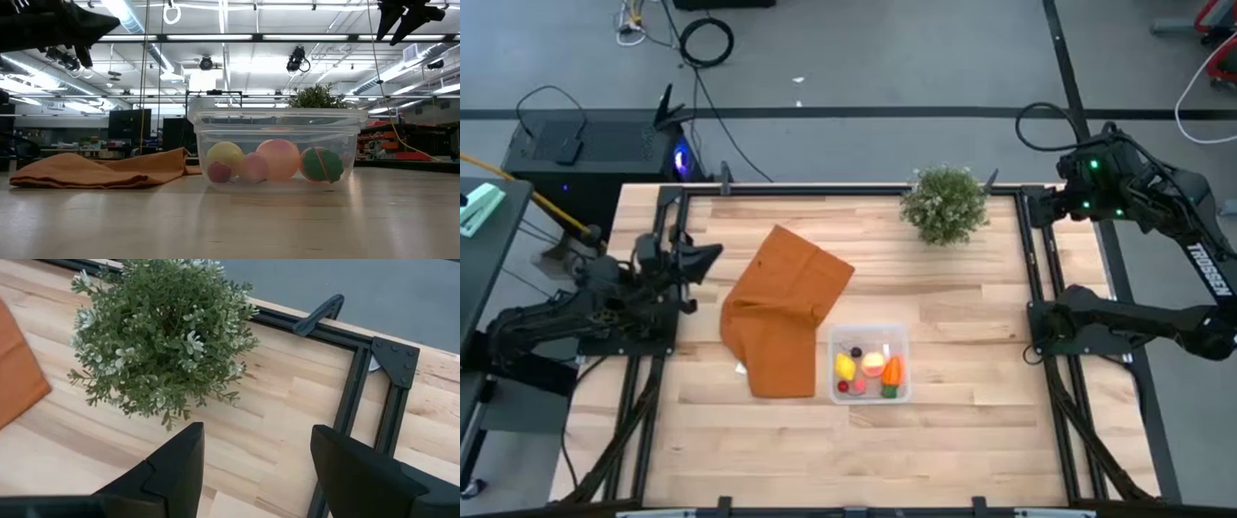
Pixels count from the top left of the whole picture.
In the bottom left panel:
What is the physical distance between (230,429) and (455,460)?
0.289 metres

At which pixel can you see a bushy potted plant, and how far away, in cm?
[165, 332], 26.8 cm

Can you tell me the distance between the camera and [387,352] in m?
0.401

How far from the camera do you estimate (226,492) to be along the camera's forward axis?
1.293 ft

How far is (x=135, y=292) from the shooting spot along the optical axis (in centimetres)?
25.9

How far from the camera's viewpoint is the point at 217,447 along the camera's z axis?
0.413 meters

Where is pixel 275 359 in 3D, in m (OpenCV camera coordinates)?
(0.065, -0.042, 0.440)

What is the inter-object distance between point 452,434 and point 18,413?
616mm

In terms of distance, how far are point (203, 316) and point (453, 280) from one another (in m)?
1.571

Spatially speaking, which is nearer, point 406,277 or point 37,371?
point 37,371

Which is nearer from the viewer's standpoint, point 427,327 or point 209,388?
point 209,388

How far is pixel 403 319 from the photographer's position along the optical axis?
1.334m

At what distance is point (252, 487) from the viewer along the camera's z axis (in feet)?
1.288

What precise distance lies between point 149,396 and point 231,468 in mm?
179

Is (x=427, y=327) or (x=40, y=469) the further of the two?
(x=427, y=327)

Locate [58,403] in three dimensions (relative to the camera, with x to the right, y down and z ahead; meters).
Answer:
(-0.265, 0.023, 0.456)

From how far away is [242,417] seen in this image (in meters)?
0.421

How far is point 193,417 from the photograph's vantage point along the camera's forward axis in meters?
0.428
